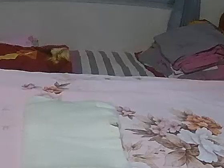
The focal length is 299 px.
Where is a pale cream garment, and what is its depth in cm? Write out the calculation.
Position in the image: (73, 142)
Edge pixels: (22, 142), (121, 142)
Size in pixels = 121 - 22 = 99 px
Actual size ≈ 18.8 cm
Depth = focal length * actual size / size in pixels = 299 * 18.8 / 99 = 56.8 cm
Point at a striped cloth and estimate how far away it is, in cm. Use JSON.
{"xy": [111, 63], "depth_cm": 198.3}
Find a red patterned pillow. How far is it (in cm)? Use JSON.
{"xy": [23, 53], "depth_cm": 169.0}
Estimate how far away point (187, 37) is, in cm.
192.8
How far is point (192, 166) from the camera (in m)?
0.52
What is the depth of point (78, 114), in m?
0.66
